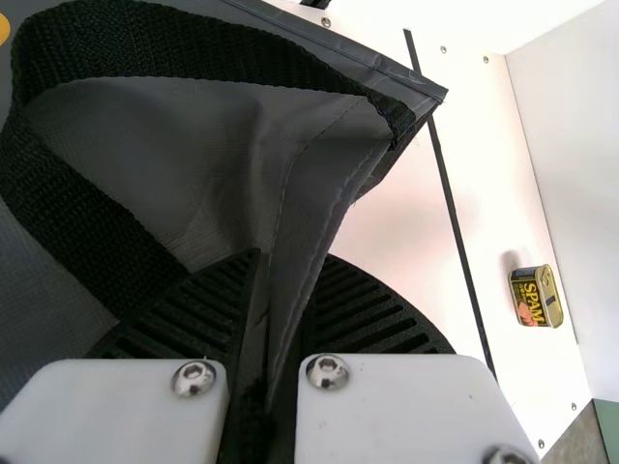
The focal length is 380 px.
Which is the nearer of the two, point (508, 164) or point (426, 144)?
point (426, 144)

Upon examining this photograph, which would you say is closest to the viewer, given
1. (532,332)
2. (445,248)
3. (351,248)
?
(351,248)

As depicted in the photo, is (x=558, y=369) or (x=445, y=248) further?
(x=558, y=369)

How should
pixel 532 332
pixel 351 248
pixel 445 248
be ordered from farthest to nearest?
pixel 532 332
pixel 445 248
pixel 351 248

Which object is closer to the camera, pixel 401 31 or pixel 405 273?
pixel 405 273

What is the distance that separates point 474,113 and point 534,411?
0.508 metres

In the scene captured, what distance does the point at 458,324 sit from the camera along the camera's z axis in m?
0.534

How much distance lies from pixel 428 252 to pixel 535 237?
0.320 metres

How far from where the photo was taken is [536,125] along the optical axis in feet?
2.396

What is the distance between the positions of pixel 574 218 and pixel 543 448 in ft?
1.328

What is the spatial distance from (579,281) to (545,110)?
33.4 centimetres

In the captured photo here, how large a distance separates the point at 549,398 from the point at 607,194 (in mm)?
370

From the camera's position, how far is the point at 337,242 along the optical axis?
430mm

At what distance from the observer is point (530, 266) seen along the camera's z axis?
0.678m

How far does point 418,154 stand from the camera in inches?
21.35

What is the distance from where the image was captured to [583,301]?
2.345ft

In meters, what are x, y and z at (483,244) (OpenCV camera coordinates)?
(0.278, 0.029, 0.603)

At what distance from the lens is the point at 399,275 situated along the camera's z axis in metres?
0.481

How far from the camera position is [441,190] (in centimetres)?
56.1

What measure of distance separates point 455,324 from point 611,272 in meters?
0.372

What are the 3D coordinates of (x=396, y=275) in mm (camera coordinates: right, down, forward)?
(110, 62, 478)

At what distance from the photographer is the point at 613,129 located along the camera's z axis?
0.634 metres

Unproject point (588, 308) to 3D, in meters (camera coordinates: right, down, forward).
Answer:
(0.532, 0.157, 0.711)
